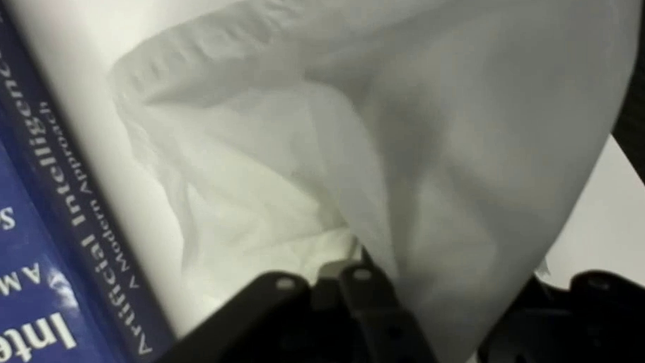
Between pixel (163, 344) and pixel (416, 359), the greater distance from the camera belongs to pixel (163, 344).
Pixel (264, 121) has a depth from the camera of 16.1 centimetres.
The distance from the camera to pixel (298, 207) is 15.9 centimetres.
